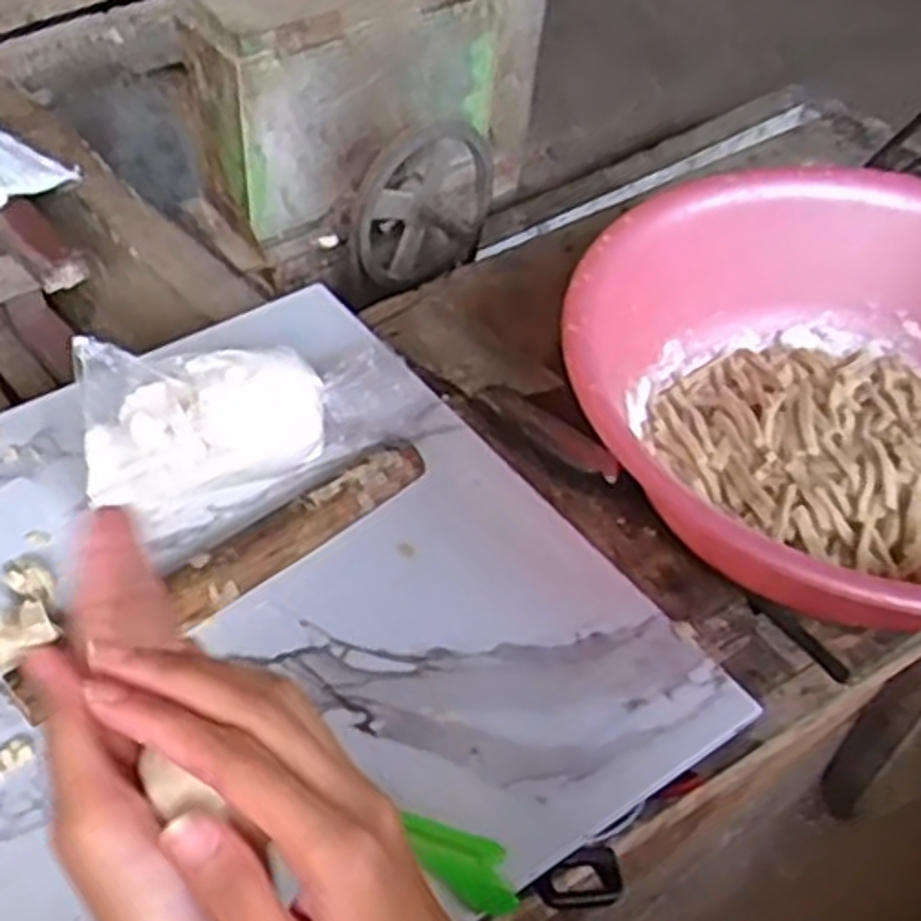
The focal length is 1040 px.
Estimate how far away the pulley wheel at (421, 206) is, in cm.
118.8
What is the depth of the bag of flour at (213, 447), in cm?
69.2
